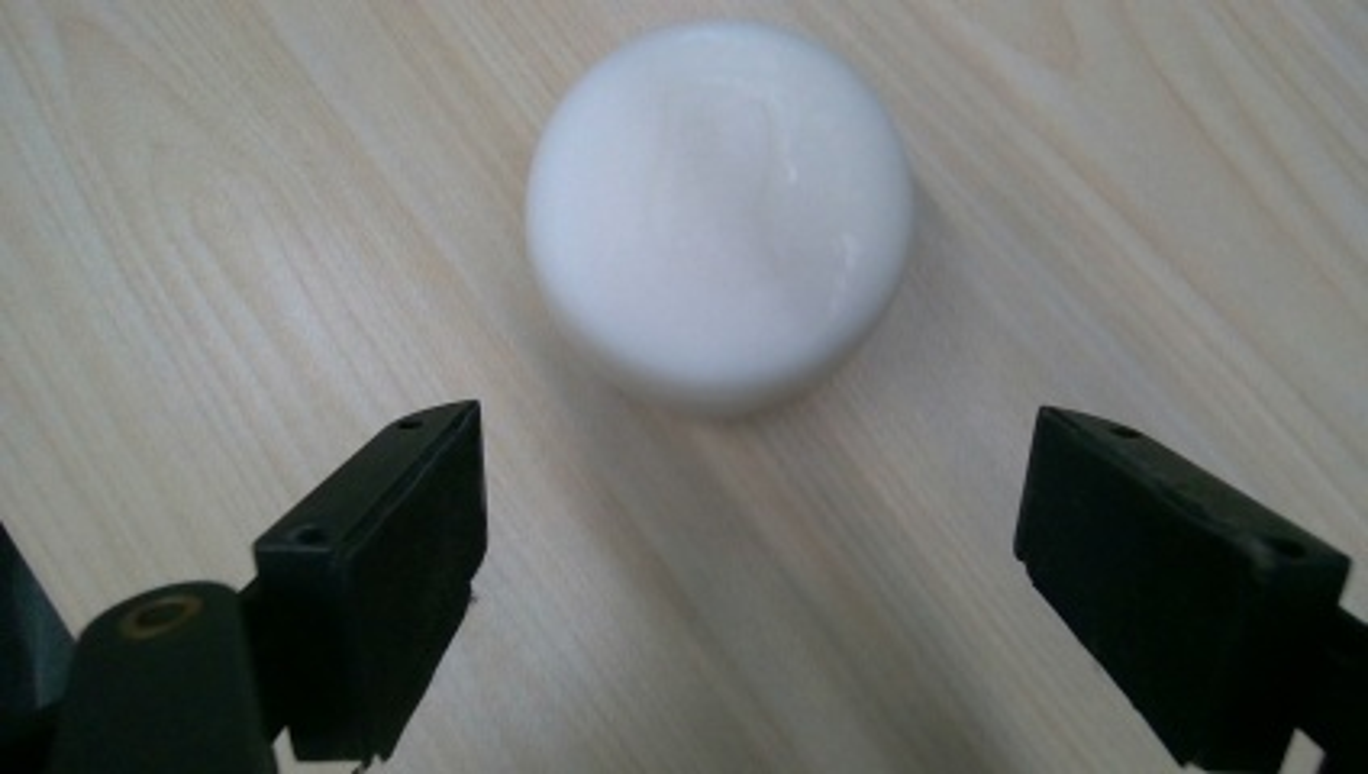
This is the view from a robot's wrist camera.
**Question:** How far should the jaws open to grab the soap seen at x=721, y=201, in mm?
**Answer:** roughly 61mm

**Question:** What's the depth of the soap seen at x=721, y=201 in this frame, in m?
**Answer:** roughly 0.107m

